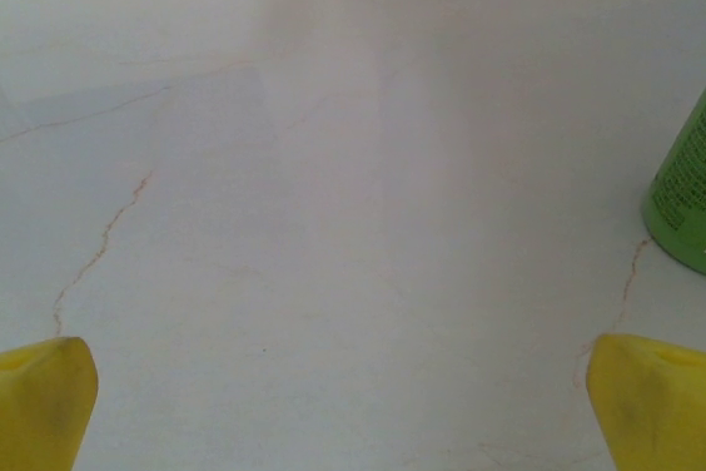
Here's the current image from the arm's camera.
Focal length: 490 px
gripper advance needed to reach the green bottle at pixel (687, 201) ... 6.9 centimeters
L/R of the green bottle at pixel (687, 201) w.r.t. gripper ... Right
